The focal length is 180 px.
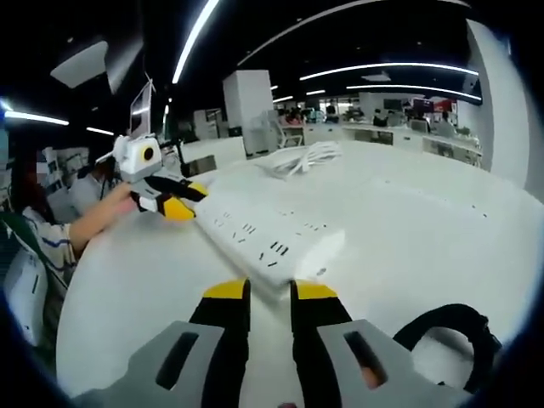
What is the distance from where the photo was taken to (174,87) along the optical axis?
12.343 feet

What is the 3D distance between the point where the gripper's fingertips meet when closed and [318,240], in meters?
0.042

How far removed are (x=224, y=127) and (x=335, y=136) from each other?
3480mm

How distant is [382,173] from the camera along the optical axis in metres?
0.358

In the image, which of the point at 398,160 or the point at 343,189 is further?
the point at 398,160

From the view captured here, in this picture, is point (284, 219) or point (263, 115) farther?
point (263, 115)

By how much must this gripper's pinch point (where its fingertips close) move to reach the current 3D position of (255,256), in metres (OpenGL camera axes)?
(-0.024, 0.010, -0.023)

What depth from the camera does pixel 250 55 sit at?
3133mm

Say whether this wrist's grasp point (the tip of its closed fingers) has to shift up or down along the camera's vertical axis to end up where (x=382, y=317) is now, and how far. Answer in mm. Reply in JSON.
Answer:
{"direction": "down", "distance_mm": 28}

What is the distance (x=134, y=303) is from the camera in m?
0.120

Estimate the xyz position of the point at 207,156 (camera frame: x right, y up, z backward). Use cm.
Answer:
(-69.6, 51.9, -187.7)

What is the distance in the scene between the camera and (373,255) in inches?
6.00

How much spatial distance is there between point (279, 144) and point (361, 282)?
10.882ft

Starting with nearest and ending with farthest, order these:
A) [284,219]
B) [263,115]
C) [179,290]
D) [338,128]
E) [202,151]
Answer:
1. [179,290]
2. [284,219]
3. [202,151]
4. [338,128]
5. [263,115]

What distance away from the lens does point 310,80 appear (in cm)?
440.0

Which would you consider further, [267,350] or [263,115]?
[263,115]

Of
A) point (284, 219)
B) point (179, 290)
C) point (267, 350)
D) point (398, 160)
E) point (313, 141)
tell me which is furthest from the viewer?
point (313, 141)

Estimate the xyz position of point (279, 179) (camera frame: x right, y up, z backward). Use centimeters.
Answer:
(2.0, 5.2, -39.5)

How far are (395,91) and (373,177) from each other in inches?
218.30

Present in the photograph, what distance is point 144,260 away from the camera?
0.184 meters

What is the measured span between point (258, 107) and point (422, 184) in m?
4.657

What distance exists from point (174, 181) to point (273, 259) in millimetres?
234

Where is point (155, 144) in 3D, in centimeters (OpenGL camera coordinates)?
(-19.7, 10.1, -25.0)

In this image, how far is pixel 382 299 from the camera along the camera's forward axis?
0.106 m

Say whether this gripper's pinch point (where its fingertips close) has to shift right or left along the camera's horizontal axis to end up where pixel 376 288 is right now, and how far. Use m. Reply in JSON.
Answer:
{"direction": "right", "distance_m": 0.076}

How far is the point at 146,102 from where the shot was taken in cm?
51.5

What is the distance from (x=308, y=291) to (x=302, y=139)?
3142 millimetres
